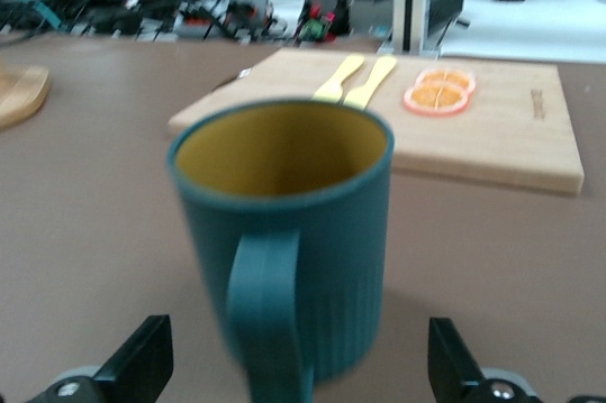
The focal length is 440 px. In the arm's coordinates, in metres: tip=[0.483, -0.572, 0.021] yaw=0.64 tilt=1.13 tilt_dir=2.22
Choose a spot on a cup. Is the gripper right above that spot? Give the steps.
Cup: pixel (282, 181)
Where the gripper would land: (299, 342)
Gap right in the image ≈ -0.008 m
Gap up in the image ≈ 0.061 m
Image right, in the arm's axes = (cos(yaw), sin(yaw)) = (cos(0.64), sin(0.64)) = (0.802, 0.597)
Image up, in the arm's axes = (-sin(yaw), cos(yaw)) = (-0.597, 0.802)
Move = gap right · image right + gap up · image up = -0.008 · (0.802, 0.597) + 0.061 · (-0.597, 0.802) = (-0.043, 0.044) m
New position = tip + move = (0.483, -0.572) + (-0.043, 0.044) = (0.440, -0.528) m
Length of the move = √((-0.043)² + 0.044²) = 0.062 m
Lined up (within 0.02 m)? 0.062 ≥ 0.02, so no
